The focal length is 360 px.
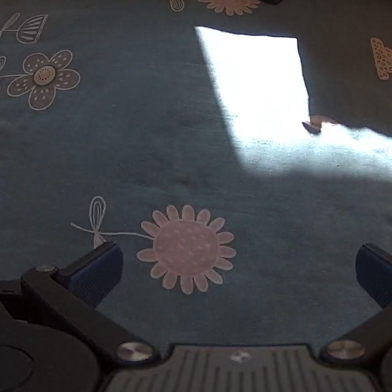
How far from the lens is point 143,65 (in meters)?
0.693

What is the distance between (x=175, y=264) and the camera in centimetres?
52.9

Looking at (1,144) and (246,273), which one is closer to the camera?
(246,273)

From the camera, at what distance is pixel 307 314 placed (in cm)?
49.0

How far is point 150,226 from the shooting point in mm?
556

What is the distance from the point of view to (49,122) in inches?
25.46

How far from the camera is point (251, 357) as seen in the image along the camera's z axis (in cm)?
6.3

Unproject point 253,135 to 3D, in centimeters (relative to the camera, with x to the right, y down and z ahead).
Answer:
(9.9, -10.4, 61.5)

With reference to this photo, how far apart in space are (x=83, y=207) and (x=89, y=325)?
523 millimetres

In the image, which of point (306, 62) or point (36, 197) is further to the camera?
point (306, 62)

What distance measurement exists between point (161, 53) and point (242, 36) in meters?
0.180

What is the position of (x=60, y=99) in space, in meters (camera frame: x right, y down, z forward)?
(-0.277, -0.186, 0.668)

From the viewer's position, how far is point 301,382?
5.5 centimetres

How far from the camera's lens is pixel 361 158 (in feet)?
1.921

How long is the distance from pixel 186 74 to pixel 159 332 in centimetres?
47.2

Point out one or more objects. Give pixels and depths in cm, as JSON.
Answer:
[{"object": "bed", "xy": [99, 145], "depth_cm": 61.9}]

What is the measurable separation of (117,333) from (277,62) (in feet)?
2.317
